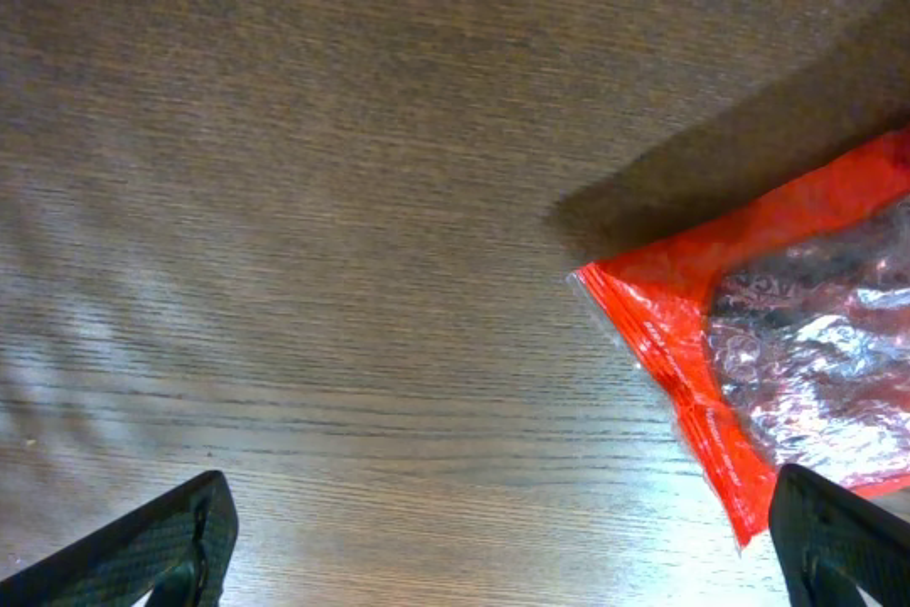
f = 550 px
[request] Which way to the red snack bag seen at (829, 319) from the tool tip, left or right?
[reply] right
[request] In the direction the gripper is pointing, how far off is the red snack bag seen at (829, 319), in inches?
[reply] 2.1
